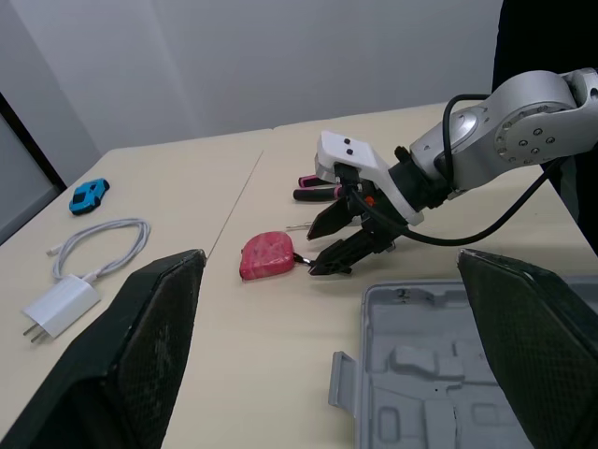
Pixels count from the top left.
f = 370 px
**the depth at pixel (x=537, y=114)? Use cm. Roughly is fine. Answer in JSON.**
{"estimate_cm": 24}

**Distance of pixel (x=537, y=114) relative to pixel (x=440, y=333)? Use cm. Roughly is fine. Answer in JSON.**
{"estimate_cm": 17}

**Report the point-to-point distance between pixel (x=105, y=164) and pixel (x=550, y=128). Use cm. Roughly is fine. Answer in JSON.**
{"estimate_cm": 77}

